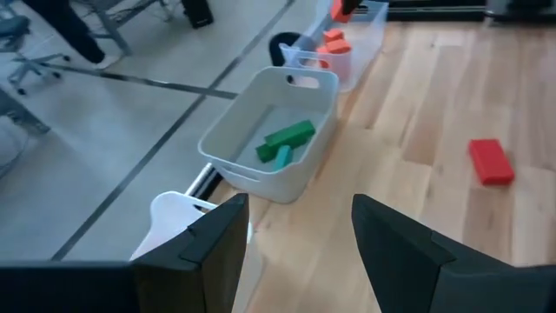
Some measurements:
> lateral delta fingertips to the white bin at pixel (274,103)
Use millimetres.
20 mm to the left.
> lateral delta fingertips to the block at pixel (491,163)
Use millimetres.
243 mm to the right.
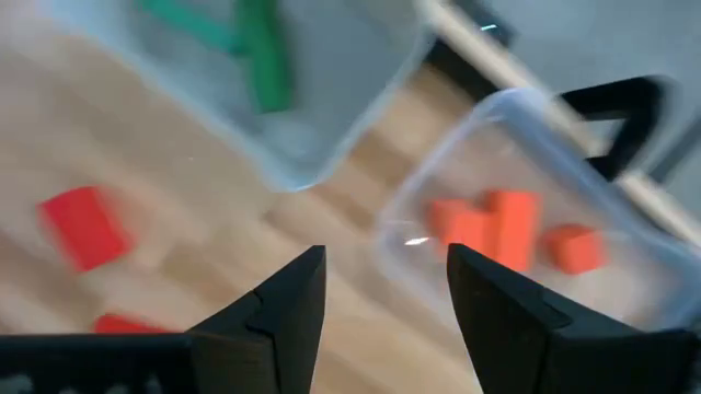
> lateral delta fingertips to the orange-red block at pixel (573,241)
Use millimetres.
163 mm to the right.
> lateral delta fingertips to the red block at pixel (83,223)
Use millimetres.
218 mm to the left.
